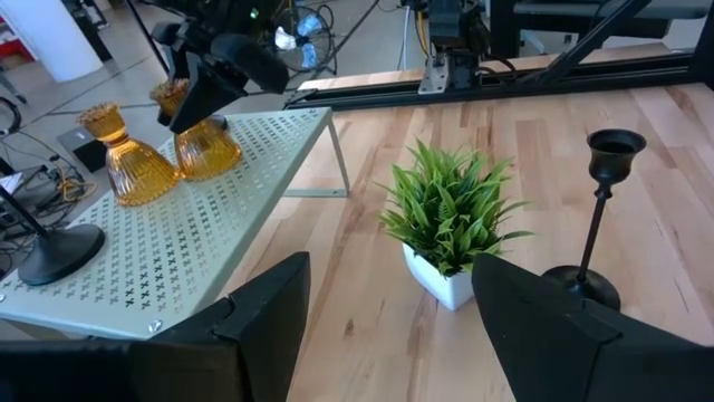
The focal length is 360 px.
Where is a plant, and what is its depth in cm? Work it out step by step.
Pixel: (444, 194)
Edge pixels: (391, 236), (503, 171)
Span in pixels = √((503 − 391)² + (236 − 171)²) = 129 px
Physical span ≈ 10.5 cm
Distance from the camera = focal length × physical span / span in pixels = 360 × 10.5 / 129 = 29.3 cm
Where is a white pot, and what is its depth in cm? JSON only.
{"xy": [452, 289], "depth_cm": 31.8}
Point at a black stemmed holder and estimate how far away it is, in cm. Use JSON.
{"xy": [616, 144], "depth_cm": 23.8}
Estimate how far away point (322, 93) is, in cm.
79.0
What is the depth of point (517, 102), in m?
0.62
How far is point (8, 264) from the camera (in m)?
2.06
